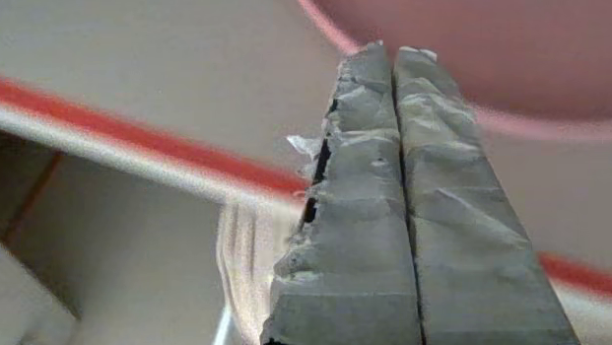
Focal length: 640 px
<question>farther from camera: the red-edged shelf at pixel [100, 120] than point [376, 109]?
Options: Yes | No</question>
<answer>Yes</answer>
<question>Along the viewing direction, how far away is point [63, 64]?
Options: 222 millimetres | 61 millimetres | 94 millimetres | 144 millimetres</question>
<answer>222 millimetres</answer>
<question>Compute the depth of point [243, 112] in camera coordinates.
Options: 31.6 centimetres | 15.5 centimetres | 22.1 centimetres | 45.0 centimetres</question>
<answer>22.1 centimetres</answer>
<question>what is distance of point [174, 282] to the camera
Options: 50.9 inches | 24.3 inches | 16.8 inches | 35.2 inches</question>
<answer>24.3 inches</answer>
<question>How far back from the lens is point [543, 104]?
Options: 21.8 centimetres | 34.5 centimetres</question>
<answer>21.8 centimetres</answer>
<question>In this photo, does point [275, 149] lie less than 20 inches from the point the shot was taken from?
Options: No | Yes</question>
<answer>Yes</answer>
